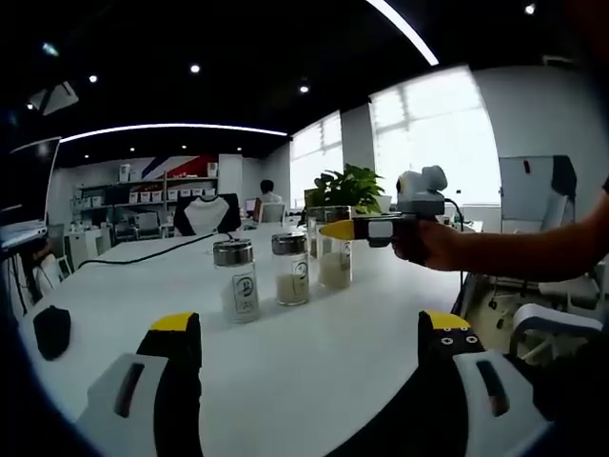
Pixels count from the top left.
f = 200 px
How far back from the lens is the potted plant seen at <354, 183>? -> I'd say 101.4cm.
How far back from the lens is the white table seen at <323, 344>? -> I'd say 15.9cm.
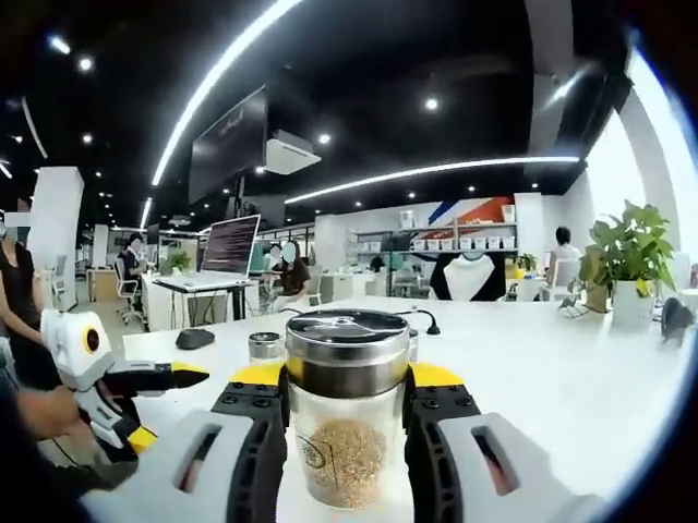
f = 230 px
How far back from the lens is the seasoning bottle seen at <347, 409>? -> I'd say 7.5cm.
How far back from the lens is the spot at pixel <526, 283>? -> I'd say 204.1cm.
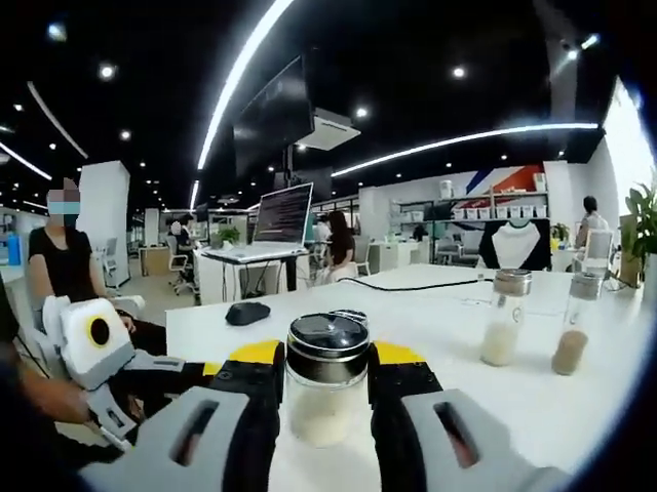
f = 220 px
How far back from the lens is the spot at pixel <348, 378>? -> I'd say 9.3cm.
How far back from the lens is the spot at pixel <434, 133>? -> I'd say 345.8cm.
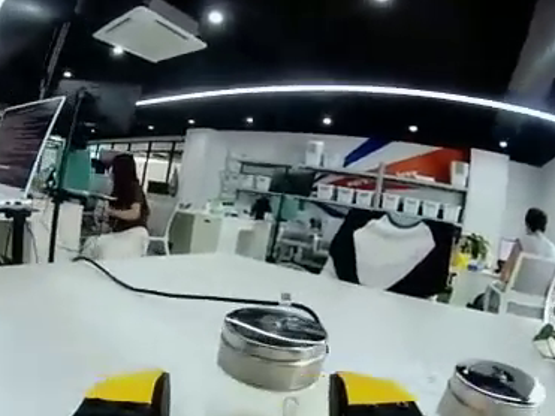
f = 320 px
How far back from the lens is the seasoning bottle seen at <262, 406>? -> I'd say 12.4cm.
How far back from the lens is the white table seen at <74, 323>? -> I'd say 31.8cm.
